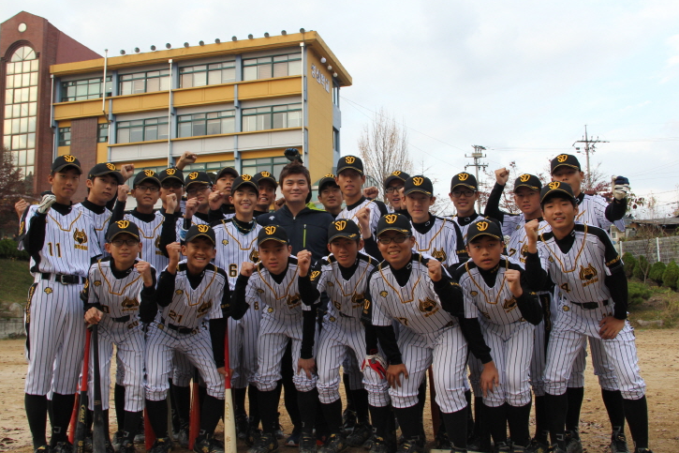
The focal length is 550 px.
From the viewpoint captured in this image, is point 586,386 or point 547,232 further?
point 586,386

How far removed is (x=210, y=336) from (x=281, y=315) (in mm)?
749

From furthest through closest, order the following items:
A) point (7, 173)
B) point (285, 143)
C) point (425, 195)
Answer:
1. point (285, 143)
2. point (7, 173)
3. point (425, 195)

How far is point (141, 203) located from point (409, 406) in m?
3.60

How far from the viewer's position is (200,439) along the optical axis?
5.26 meters

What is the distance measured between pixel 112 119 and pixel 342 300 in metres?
36.0

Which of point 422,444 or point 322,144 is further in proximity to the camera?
point 322,144

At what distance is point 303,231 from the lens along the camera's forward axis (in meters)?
6.12

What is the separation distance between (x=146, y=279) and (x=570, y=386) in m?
4.07

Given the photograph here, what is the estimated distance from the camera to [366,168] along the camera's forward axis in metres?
29.7

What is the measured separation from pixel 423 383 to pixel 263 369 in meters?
1.56

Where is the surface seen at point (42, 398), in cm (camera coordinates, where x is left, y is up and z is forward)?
(272, -157, 505)

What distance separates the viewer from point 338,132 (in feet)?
128

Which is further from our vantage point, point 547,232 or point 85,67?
point 85,67

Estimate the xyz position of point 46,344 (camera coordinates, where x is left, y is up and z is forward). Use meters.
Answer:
(2.69, -1.08, 5.05)

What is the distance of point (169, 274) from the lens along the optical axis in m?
5.10

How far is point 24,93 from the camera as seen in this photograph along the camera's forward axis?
39.0 meters

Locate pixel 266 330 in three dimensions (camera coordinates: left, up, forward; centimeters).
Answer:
(73, -104, 556)

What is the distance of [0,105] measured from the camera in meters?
39.5

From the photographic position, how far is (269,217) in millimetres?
6427

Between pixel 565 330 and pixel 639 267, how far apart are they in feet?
64.0

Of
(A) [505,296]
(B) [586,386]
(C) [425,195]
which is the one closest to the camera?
(A) [505,296]

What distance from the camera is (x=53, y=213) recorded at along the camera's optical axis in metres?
5.37
